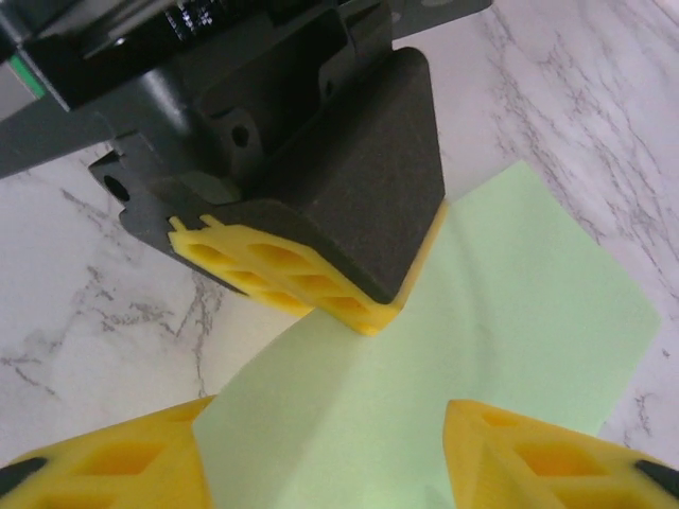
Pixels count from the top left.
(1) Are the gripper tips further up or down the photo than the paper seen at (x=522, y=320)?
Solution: The gripper tips are further down in the photo.
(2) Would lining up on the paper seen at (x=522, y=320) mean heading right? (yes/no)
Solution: yes
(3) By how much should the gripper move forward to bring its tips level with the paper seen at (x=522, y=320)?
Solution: About 7.1 cm, forward only.
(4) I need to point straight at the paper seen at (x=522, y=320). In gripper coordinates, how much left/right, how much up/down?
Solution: Shift 7.2 cm right and 2.0 cm down.
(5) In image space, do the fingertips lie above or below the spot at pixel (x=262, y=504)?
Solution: The fingertips appear above the spot at pixel (x=262, y=504) in the frame.
